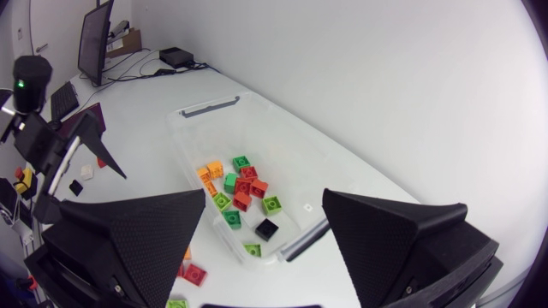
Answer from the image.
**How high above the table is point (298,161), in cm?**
About 12.9 centimetres

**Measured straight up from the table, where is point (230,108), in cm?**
About 15.1 centimetres

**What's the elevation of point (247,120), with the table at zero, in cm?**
About 11.7 centimetres

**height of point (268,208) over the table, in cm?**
About 2.1 centimetres

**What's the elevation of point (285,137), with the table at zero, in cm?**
About 14.7 centimetres

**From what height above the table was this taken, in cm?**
About 36.1 centimetres

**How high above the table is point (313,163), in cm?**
About 14.7 centimetres

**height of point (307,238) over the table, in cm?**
About 16.5 centimetres

